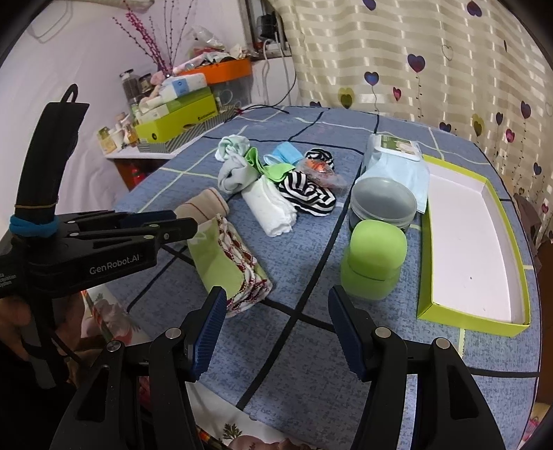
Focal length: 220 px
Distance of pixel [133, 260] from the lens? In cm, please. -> 10.3 centimeters
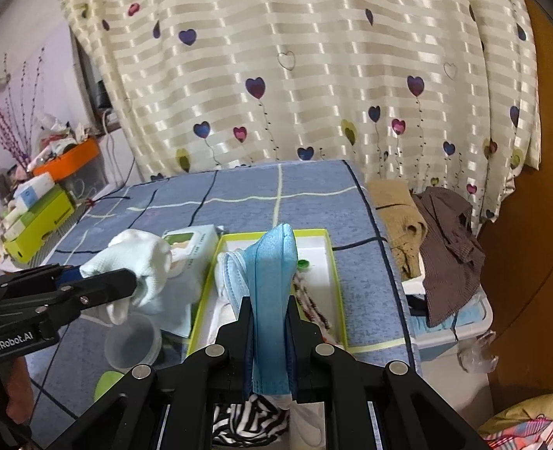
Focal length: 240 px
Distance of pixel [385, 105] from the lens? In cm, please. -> 55.3 centimeters
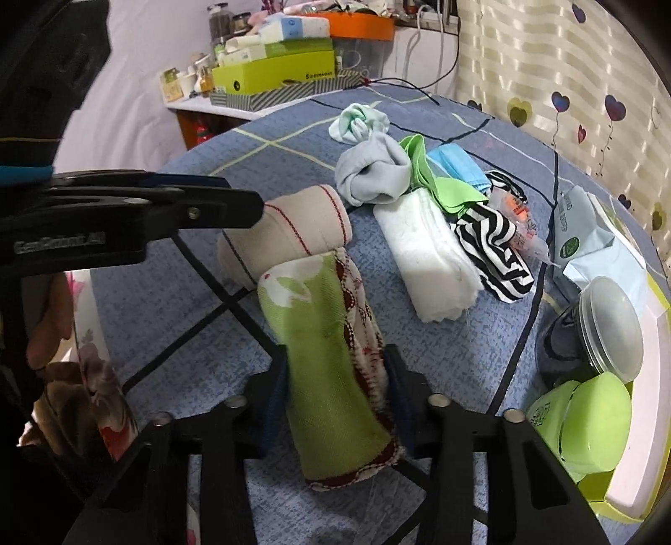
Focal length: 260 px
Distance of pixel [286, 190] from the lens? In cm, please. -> 22.4 centimeters
